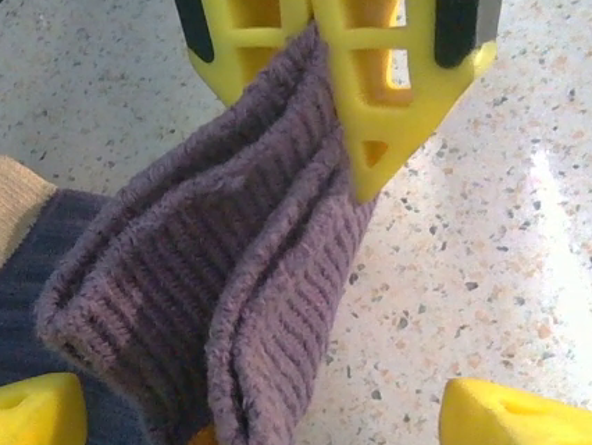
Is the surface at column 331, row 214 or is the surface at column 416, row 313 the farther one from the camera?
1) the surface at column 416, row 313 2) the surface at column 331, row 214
1
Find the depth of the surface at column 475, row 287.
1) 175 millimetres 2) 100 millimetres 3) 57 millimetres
1
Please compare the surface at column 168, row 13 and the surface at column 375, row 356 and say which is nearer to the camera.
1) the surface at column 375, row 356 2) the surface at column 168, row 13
1
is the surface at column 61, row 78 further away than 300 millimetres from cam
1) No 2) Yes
1
